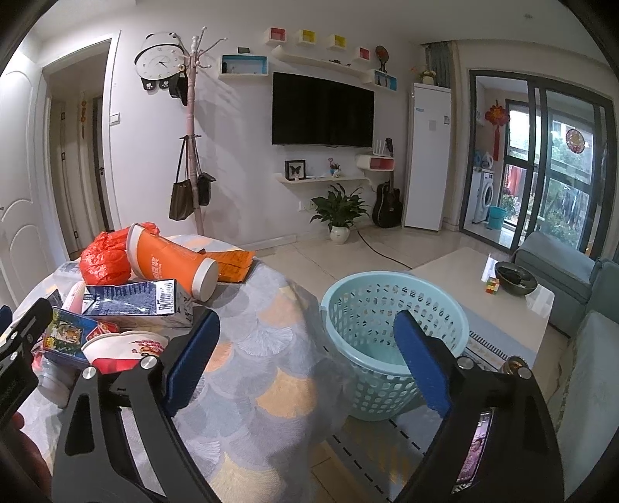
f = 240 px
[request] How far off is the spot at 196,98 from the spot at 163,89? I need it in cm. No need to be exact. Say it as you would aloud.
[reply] Twenty-seven centimetres
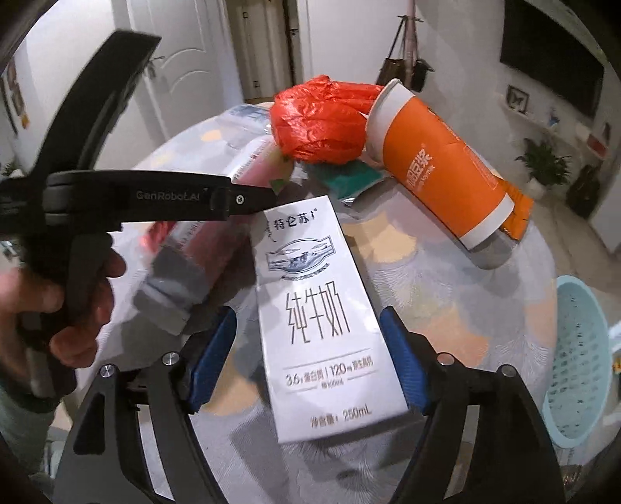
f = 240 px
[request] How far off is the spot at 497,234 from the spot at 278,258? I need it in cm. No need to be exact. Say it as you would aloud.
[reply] Eighteen centimetres
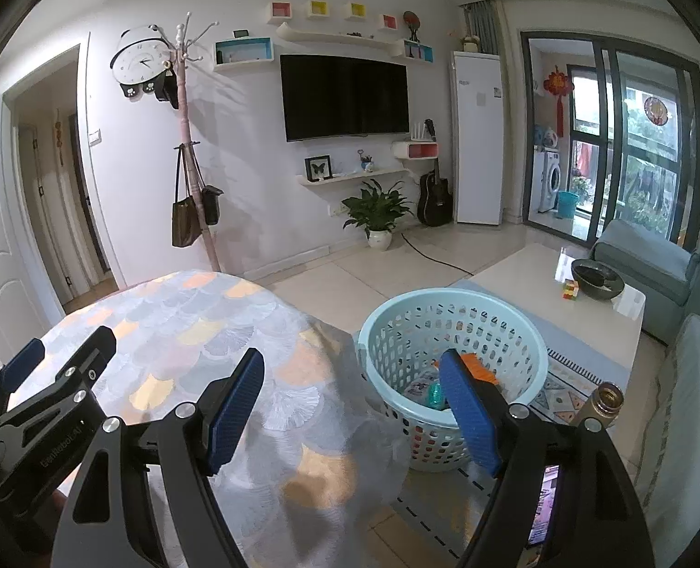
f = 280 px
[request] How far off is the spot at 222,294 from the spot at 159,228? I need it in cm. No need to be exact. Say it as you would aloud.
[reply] One hundred fifty-one centimetres
